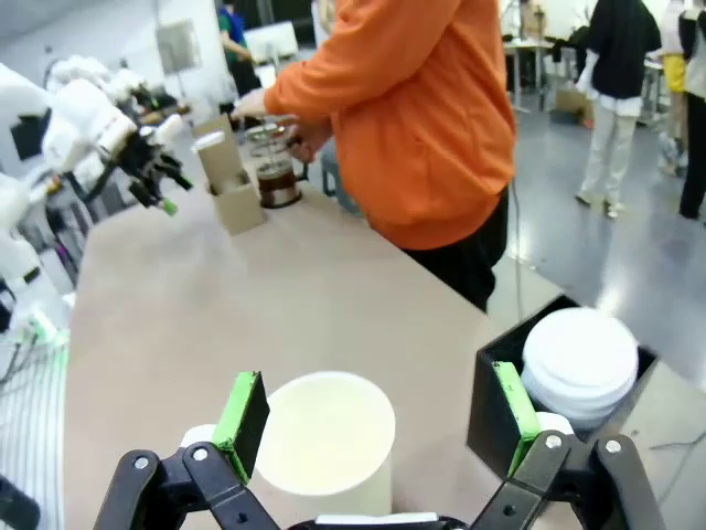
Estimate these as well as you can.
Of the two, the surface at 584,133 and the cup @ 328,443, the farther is the surface at 584,133.
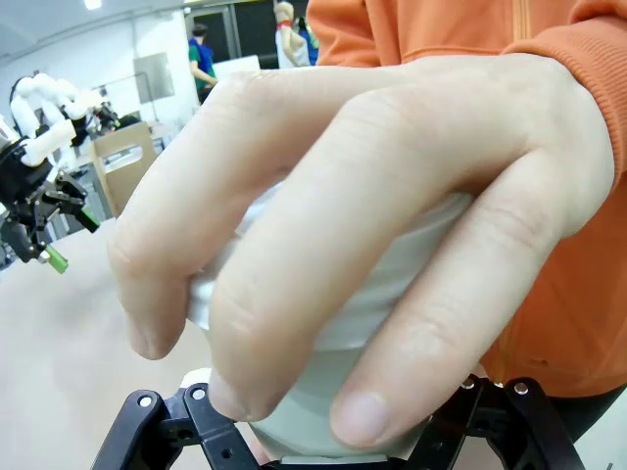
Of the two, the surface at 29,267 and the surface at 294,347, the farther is the surface at 29,267.
